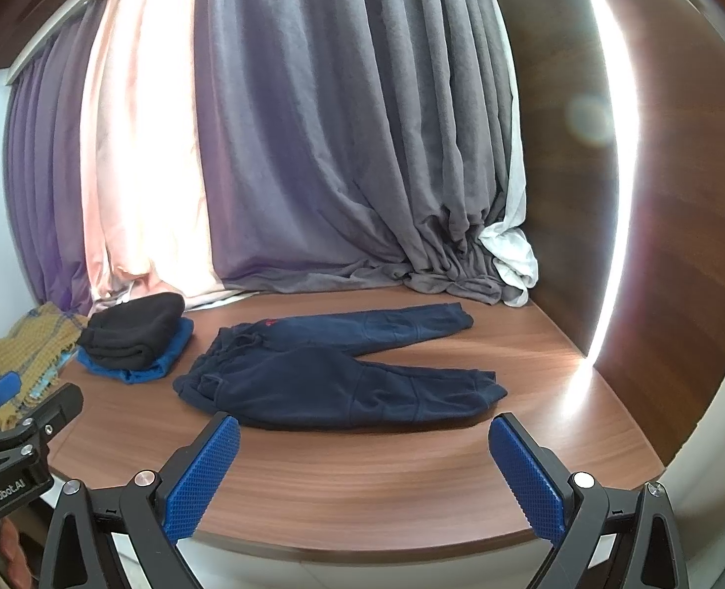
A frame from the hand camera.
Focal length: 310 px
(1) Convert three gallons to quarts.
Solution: 12 quarts
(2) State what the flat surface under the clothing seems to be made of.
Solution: It seems to be made of wood or a wood-look laminate.
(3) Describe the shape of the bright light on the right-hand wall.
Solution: It is a long, thin, slightly curved strip.
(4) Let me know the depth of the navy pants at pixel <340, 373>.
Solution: 39cm.
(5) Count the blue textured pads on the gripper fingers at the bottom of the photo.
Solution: Two
